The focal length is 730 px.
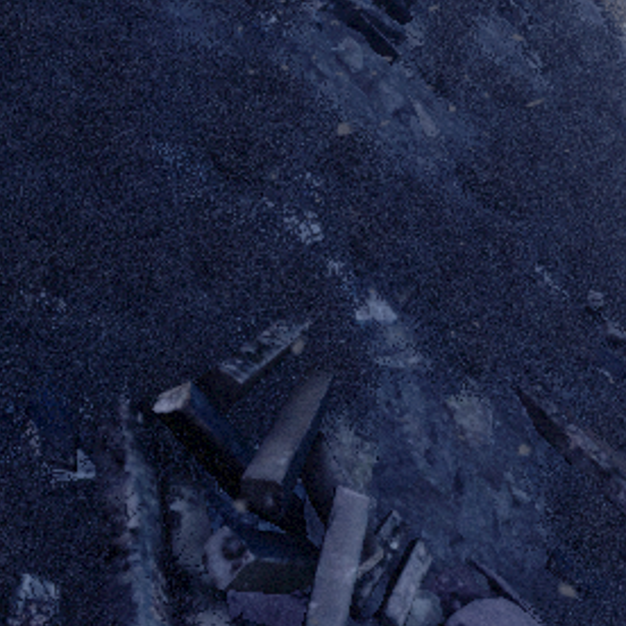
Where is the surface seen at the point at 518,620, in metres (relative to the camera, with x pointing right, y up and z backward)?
(1.19, -1.77, -3.84)

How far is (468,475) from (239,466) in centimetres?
204

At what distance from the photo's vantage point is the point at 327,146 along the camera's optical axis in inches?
228

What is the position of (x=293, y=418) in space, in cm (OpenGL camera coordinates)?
(-9, -56, -371)

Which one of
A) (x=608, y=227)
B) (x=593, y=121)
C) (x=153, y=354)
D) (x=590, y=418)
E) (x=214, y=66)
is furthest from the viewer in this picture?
(x=593, y=121)

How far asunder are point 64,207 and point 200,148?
1264 millimetres

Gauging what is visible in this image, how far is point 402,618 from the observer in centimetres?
364

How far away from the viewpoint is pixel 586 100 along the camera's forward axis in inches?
454

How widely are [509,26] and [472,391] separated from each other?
900cm

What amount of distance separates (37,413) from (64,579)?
907 mm

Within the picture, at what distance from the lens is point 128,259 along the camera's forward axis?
12.3 feet

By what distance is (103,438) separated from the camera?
3.24m

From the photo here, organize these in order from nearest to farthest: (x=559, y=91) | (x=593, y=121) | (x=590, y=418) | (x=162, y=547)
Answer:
1. (x=162, y=547)
2. (x=590, y=418)
3. (x=559, y=91)
4. (x=593, y=121)

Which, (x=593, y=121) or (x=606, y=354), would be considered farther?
(x=593, y=121)

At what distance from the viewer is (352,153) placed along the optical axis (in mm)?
5915

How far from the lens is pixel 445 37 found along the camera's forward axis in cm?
871

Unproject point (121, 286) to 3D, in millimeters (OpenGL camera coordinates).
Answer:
(-886, 80, -3663)

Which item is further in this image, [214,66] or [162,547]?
[214,66]

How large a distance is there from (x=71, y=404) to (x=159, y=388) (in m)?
0.39

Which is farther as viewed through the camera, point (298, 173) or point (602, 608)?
point (298, 173)

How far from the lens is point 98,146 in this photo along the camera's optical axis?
14.3 feet

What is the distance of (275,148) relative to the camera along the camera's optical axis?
19.1ft

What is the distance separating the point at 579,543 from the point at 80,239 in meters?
3.72
